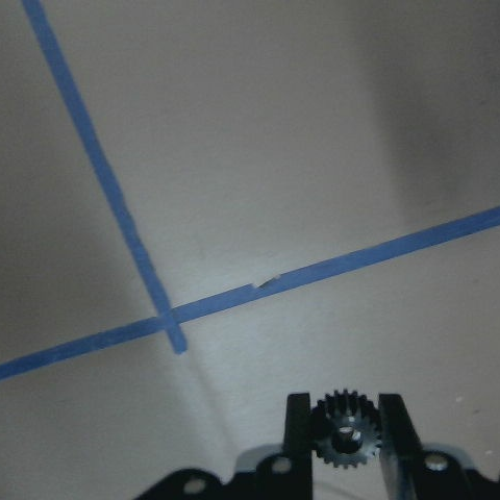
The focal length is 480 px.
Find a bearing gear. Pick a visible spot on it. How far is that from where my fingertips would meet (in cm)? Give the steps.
Where the fingertips would meet: pixel (345, 427), depth ≈ 16.0 cm
Bearing gear: pixel (344, 419), depth ≈ 14.5 cm
Forward = object depth - fingertip depth = 14.5 - 16.0 = -1.5 cm
Right of the fingertips ≈ -0.1 cm
Down from the fingertips ≈ -0.8 cm
Distance = sqrt(forward^2 + right^2 + down^2) = sqrt((-1.5)^2 + (-0.1)^2 + (-0.8)^2) = 1.7 cm
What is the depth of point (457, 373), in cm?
27.8
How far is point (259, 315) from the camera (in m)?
0.277
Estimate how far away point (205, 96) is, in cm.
24.9
